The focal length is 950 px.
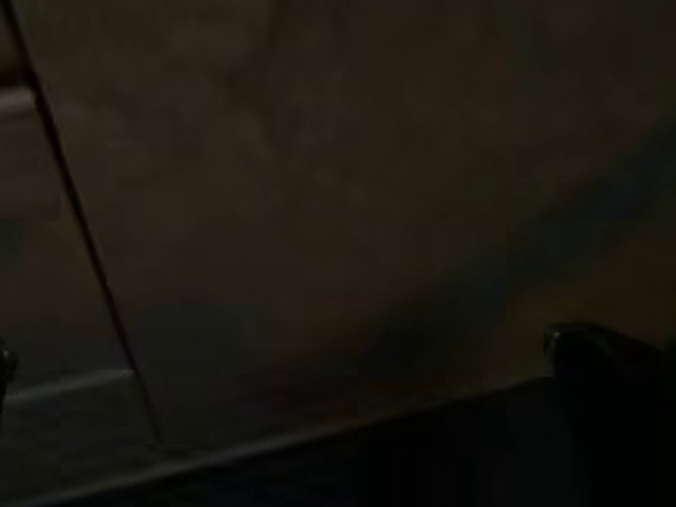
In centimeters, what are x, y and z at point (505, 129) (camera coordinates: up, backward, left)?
(4.6, -36.0, -6.1)

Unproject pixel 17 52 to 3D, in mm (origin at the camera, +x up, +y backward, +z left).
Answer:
(53, -242, 85)

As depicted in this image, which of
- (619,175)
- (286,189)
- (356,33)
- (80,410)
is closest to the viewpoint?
(356,33)

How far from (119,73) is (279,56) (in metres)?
0.048

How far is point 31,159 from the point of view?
11.28 inches

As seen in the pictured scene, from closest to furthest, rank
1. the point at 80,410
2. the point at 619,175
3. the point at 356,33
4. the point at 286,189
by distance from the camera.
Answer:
the point at 356,33 < the point at 286,189 < the point at 619,175 < the point at 80,410

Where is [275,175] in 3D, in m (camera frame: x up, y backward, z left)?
(0.027, -0.342, 0.023)

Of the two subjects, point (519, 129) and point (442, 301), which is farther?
point (442, 301)

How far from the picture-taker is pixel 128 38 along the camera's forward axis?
250 millimetres

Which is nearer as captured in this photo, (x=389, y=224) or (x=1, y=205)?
(x=1, y=205)

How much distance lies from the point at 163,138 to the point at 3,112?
0.055 meters

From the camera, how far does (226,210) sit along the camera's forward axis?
1.163 ft

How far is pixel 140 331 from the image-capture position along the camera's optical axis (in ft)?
1.424

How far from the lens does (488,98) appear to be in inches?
13.26

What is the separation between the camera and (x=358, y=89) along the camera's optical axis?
0.308 m

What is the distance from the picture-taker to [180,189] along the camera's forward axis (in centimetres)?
33.0

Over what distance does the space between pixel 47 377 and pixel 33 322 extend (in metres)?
0.070

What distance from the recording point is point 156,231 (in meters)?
0.354

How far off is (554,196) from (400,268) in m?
0.077

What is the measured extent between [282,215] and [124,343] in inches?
4.74

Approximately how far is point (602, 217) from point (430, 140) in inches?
5.83

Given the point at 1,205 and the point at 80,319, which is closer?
the point at 1,205

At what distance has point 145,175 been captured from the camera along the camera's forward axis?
1.034ft
